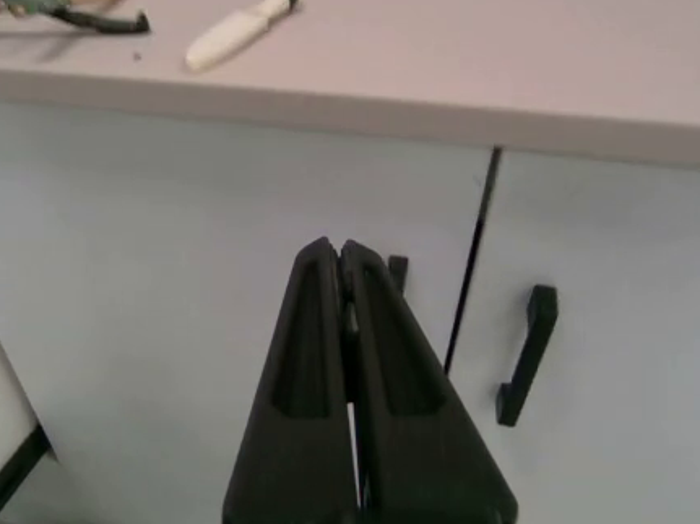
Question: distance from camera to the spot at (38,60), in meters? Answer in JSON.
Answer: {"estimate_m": 0.287}

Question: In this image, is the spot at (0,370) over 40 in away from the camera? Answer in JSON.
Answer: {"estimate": false}

